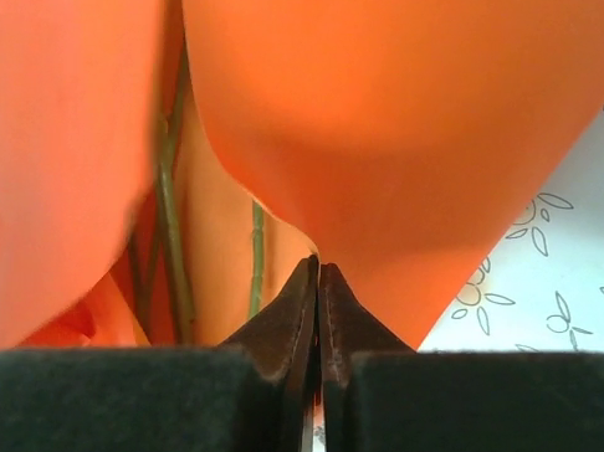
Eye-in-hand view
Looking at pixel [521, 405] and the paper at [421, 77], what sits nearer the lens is pixel [521, 405].
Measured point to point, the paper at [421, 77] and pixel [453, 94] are 0.5 inches apart.
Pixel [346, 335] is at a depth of 3.5 inches.
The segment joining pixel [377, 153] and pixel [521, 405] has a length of 5.7 inches.
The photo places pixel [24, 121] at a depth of 8.5 inches.
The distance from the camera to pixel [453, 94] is 6.2 inches.
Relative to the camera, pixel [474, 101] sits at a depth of 6.1 inches.
